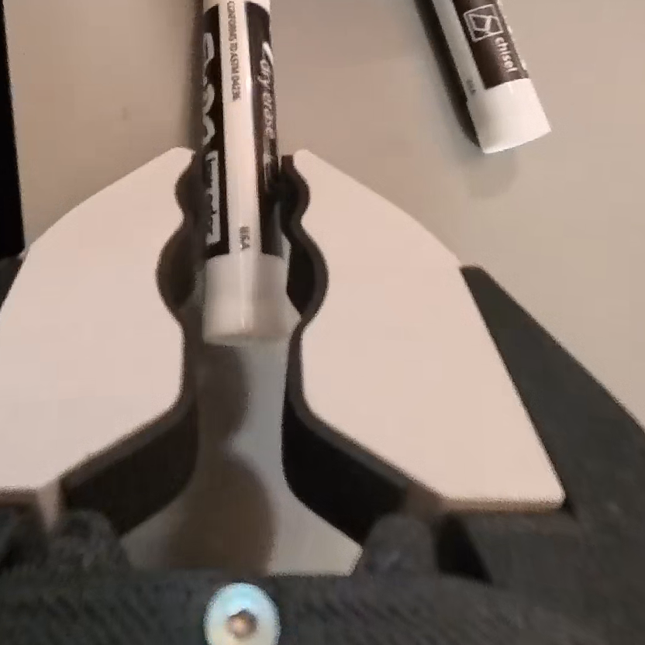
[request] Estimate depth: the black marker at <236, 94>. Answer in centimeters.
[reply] 13.4 centimeters
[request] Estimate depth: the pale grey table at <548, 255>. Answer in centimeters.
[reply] 19.4 centimeters
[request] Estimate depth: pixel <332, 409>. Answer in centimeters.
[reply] 7.7 centimeters
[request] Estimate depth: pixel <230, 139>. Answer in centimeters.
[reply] 13.2 centimeters
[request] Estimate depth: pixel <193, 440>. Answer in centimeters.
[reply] 7.8 centimeters
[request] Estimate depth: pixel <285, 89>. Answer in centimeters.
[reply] 16.5 centimeters
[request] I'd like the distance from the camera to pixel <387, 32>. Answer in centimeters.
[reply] 17.8 centimeters
